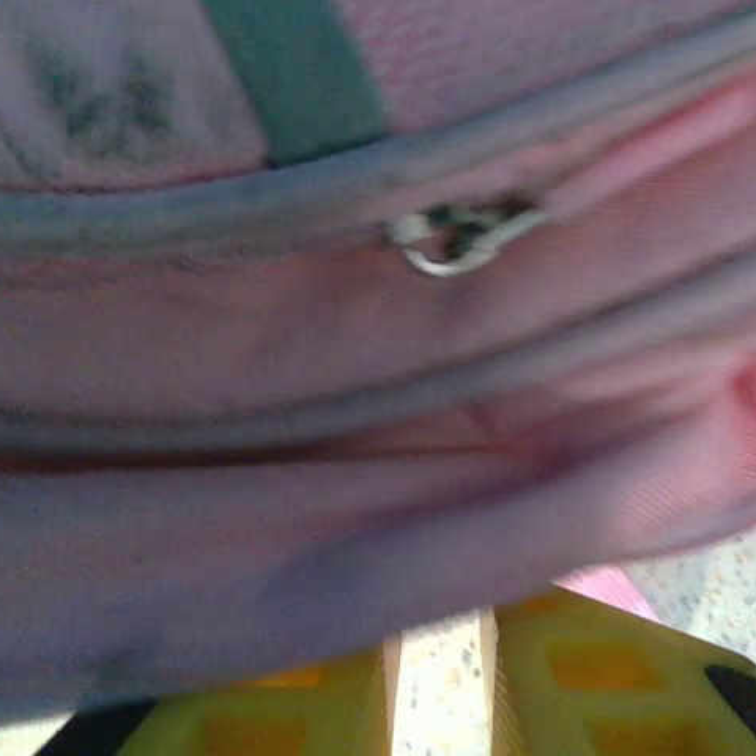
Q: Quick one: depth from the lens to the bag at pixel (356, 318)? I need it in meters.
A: 0.068 m
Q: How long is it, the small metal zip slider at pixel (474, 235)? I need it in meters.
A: 0.016 m
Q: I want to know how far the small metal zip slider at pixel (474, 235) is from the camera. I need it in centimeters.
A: 6.6 cm
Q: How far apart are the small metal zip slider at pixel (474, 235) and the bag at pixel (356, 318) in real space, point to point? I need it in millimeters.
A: 16 mm
